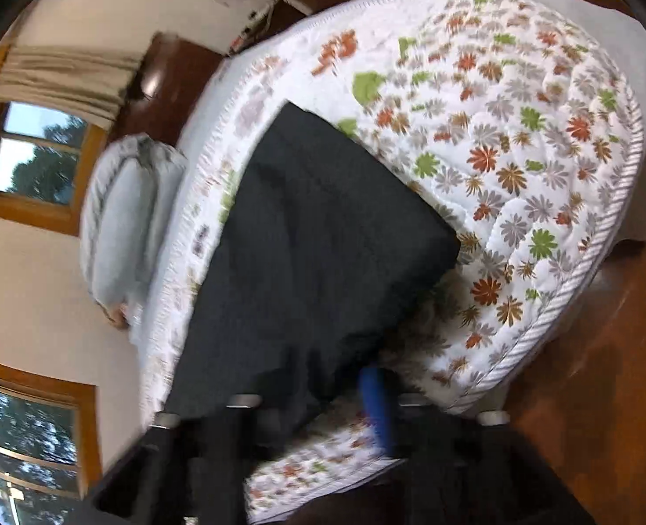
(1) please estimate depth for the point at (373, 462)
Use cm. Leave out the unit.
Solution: 13.1
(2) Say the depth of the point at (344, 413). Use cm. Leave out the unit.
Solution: 15.0
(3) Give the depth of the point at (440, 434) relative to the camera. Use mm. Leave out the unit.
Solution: 58
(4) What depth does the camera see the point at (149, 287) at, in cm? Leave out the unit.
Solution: 113.5
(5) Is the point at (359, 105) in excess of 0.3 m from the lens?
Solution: no
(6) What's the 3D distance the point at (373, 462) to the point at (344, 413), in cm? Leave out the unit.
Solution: 3.8
